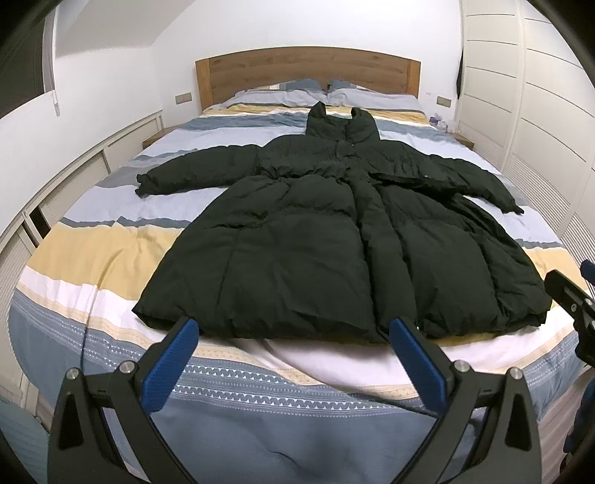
Q1. In this picture, how far from the camera is the point at (x=145, y=304)?
A) 10.9 cm
B) 51.8 cm
C) 112.6 cm
D) 23.8 cm
A1. D) 23.8 cm

Q2. Which has the larger distance to the camera, the point at (x=340, y=355) or the point at (x=319, y=143)?
A) the point at (x=340, y=355)
B) the point at (x=319, y=143)
A2. B) the point at (x=319, y=143)

Q3. Tell me if the point at (x=312, y=178) is nearer to the camera than 85 cm.
A) Yes
B) No
A3. A) Yes

Q4. How far away from the viewer does the point at (x=329, y=191) sit?
A) 15.3 cm
B) 54.1 cm
C) 35.5 cm
D) 23.3 cm
A4. C) 35.5 cm

Q5. Which lies at a shorter distance from the camera: the point at (x=401, y=393) or the point at (x=260, y=105)?
A) the point at (x=260, y=105)
B) the point at (x=401, y=393)
A5. B) the point at (x=401, y=393)

